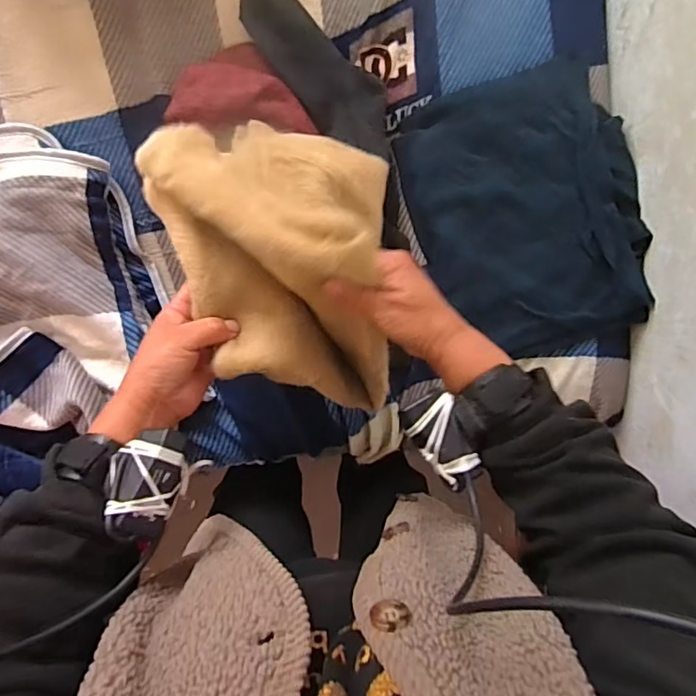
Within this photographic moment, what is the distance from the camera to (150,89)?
24.91 inches

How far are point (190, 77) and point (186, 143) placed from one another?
269 mm

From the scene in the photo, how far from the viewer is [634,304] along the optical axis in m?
0.68

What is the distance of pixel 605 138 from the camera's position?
64.8 cm

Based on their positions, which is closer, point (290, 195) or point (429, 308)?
point (429, 308)

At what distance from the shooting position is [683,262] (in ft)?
2.00

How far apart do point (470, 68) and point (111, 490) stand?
1.994 ft

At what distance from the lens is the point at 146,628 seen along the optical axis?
0.32m

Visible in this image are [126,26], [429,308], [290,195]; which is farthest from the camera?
[126,26]

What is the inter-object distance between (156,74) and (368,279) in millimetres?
430

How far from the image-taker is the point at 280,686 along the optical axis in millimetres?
251

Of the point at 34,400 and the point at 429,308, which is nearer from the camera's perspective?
the point at 429,308

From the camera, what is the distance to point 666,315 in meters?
0.66

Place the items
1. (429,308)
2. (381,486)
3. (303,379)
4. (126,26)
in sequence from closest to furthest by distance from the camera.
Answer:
(429,308) → (303,379) → (126,26) → (381,486)

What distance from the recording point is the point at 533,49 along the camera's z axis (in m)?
0.66

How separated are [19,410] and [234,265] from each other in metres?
0.38

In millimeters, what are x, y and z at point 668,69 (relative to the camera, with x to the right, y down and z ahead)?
(346, -301, 587)

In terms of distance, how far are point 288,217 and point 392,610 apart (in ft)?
0.86

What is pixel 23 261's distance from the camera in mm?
603

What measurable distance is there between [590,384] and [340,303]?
1.496 feet

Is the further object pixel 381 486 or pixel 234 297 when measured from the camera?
pixel 381 486

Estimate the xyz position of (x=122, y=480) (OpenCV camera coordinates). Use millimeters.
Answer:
(-149, 88, 359)

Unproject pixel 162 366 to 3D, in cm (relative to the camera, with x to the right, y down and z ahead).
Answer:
(-13.9, 1.4, 40.5)
